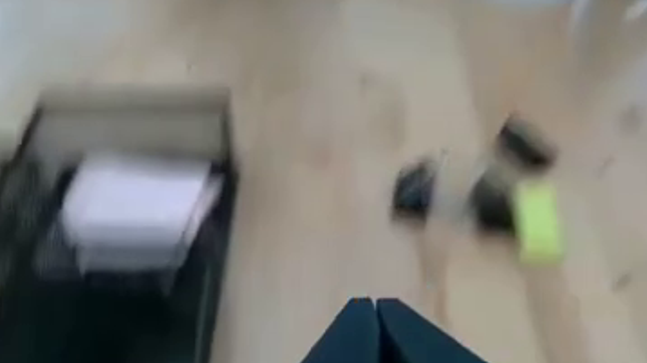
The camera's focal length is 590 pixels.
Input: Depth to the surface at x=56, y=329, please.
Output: Looks like 262 millimetres.
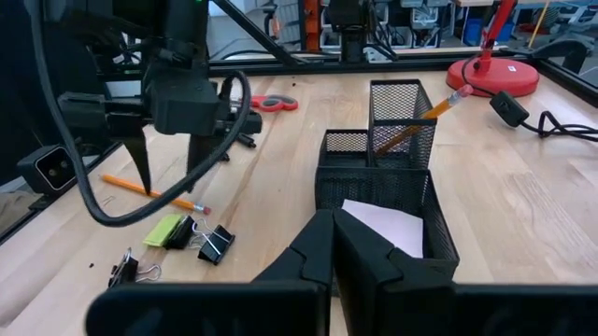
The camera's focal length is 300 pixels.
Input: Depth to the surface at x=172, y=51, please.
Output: Looks like 257 millimetres.
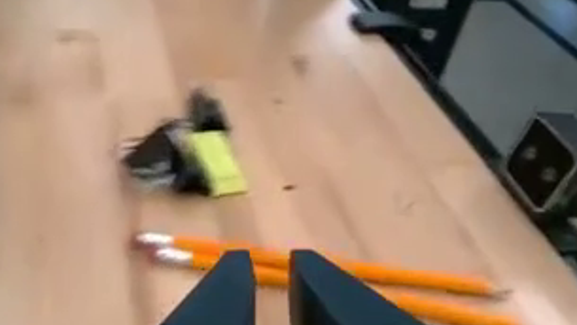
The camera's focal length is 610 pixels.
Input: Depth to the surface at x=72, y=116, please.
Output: Looks like 365 millimetres.
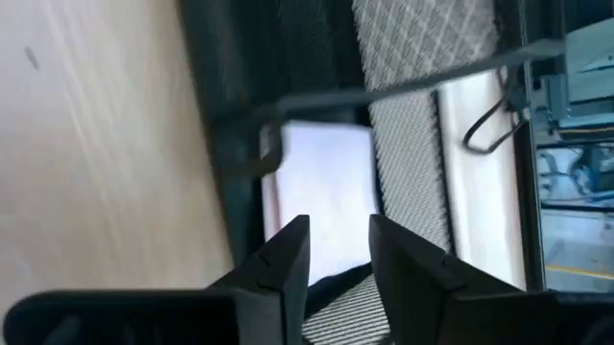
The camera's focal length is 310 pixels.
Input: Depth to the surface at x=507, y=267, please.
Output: Looks like 342 millimetres.
